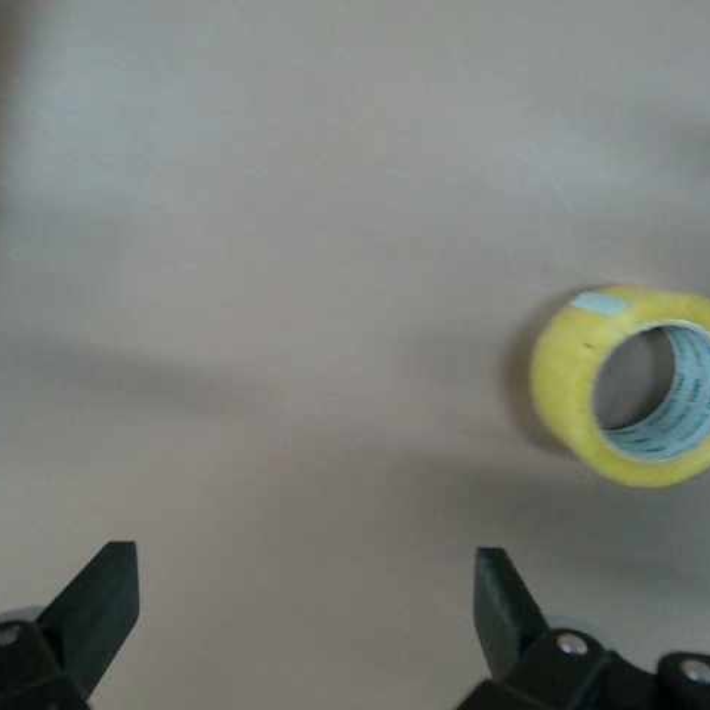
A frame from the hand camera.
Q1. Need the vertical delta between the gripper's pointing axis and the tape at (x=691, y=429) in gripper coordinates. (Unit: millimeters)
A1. up by 7 millimetres

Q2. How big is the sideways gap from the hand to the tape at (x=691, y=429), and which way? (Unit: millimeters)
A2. right by 214 millimetres

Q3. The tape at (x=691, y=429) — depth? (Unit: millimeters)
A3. 333 millimetres

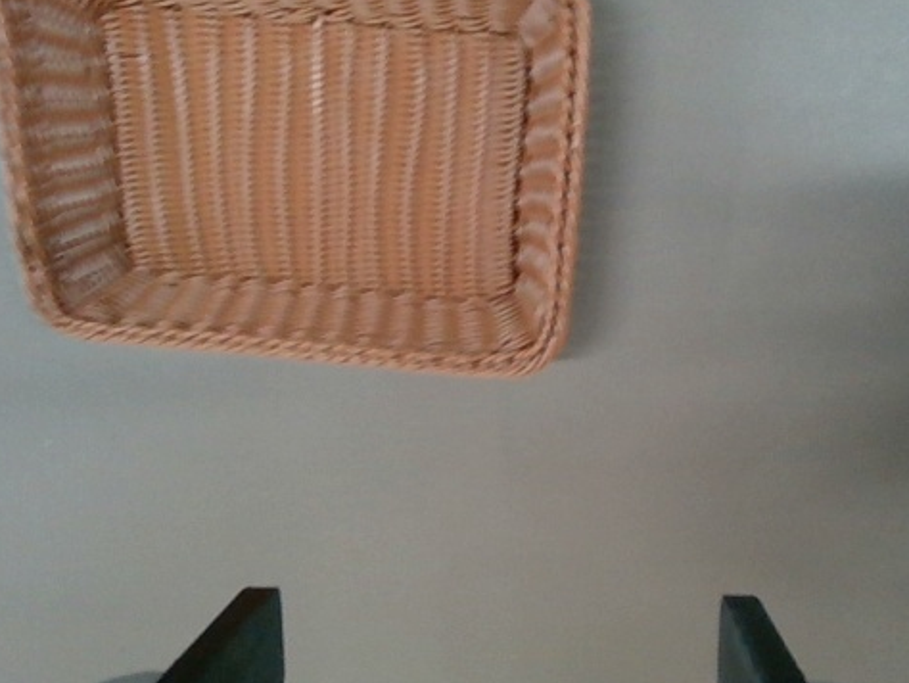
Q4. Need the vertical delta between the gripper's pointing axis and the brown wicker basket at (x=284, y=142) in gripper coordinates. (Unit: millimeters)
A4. up by 172 millimetres

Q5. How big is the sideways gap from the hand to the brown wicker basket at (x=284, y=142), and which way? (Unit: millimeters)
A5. left by 165 millimetres

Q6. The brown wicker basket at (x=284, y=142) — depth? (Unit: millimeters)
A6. 490 millimetres

